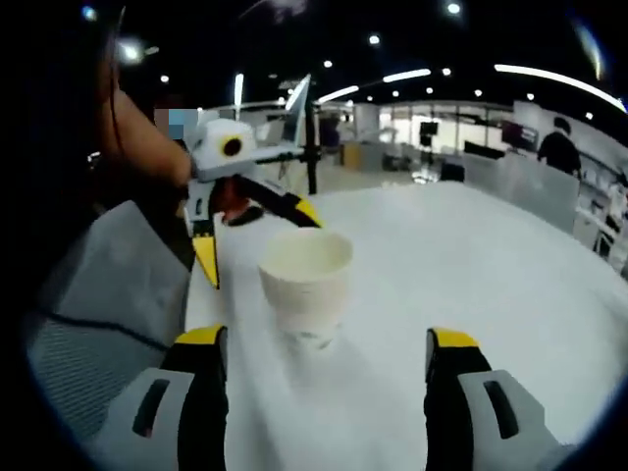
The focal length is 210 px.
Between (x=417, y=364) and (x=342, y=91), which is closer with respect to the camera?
(x=417, y=364)

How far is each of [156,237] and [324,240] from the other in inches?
11.51

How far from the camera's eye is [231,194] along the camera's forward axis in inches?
9.50

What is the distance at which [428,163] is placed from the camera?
490.3cm

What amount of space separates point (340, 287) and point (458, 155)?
594.9cm

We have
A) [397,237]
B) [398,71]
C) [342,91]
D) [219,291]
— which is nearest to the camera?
[219,291]

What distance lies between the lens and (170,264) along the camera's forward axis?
278mm

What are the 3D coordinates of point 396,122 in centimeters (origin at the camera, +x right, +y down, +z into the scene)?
(203.7, -328.8, 496.5)

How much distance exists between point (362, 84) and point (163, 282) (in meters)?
6.044

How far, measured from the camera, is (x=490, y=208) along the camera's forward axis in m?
0.603

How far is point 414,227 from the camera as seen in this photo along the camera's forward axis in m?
0.450

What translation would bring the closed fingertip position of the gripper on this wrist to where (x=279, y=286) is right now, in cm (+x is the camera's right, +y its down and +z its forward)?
(-4.1, -2.5, 0.3)

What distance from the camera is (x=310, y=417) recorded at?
12.6 cm

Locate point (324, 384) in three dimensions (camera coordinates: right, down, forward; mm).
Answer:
(0, 134, 157)

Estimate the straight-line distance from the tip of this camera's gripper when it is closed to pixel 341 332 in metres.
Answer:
0.099

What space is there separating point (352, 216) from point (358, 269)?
0.220 metres

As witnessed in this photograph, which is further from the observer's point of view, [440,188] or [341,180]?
[341,180]

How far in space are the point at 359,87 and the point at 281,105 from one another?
253.0cm

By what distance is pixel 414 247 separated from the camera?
14.53 inches

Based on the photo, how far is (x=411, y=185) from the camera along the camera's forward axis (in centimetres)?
81.5

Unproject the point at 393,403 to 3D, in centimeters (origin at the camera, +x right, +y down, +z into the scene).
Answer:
(6.1, 14.6, 13.3)

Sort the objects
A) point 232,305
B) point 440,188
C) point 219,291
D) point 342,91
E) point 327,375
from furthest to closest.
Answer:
point 342,91 > point 440,188 > point 219,291 > point 232,305 > point 327,375

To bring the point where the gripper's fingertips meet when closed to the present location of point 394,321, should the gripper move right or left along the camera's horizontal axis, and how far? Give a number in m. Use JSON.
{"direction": "right", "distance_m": 0.071}

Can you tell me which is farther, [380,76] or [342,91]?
[342,91]

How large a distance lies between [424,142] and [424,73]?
5.445ft

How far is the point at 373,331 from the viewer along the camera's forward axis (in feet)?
0.696

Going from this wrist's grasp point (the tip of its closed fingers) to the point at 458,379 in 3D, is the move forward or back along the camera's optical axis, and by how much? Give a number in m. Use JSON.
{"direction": "back", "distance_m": 0.071}
